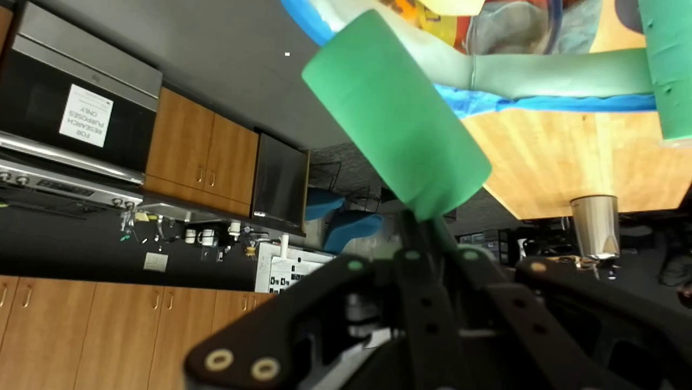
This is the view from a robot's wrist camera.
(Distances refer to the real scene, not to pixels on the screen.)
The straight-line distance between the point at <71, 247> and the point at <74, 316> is forty-four centimetres.
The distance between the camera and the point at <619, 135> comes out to seventy-three centimetres.
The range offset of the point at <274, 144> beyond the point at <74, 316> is seventy-three centimetres.
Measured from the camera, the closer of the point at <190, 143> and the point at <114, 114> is the point at <114, 114>.
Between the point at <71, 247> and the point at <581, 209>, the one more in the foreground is the point at <581, 209>.
